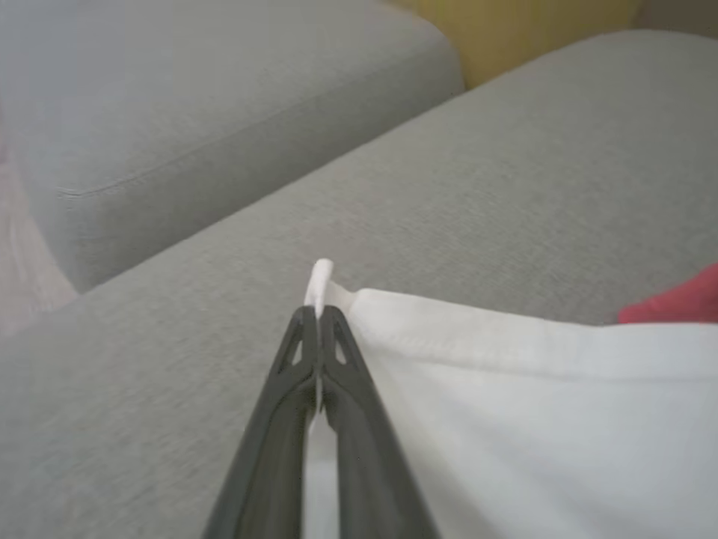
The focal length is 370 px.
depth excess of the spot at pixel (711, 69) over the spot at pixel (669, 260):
15.9 cm
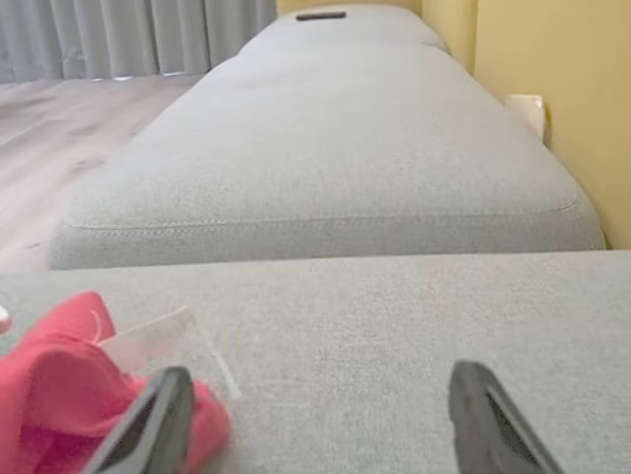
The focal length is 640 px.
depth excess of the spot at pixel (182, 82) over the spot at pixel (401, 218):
298.5 cm
